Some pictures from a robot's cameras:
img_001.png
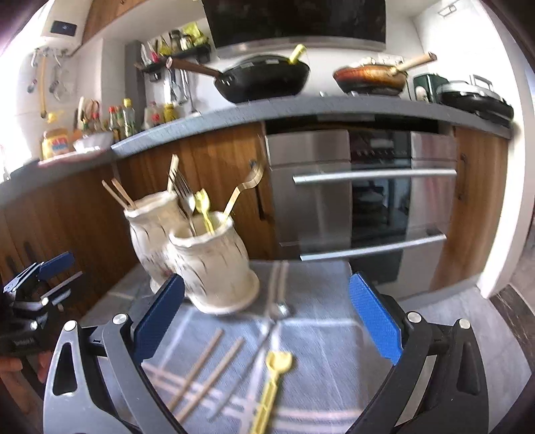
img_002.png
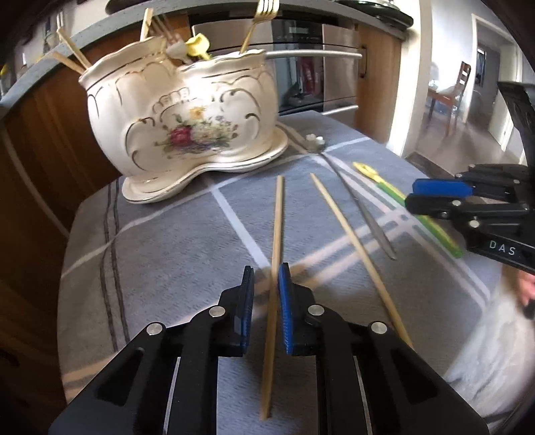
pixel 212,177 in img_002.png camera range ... 210 mm
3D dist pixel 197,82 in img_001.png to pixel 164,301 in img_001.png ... 1153 mm
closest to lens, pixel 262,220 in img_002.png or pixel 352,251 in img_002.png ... Pixel 352,251 in img_002.png
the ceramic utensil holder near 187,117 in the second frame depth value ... 138 mm
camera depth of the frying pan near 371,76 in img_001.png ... 521 mm
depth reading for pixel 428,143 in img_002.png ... 1255 mm
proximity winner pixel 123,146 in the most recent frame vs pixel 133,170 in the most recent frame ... Pixel 123,146 in the most recent frame
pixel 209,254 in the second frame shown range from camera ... 146 mm
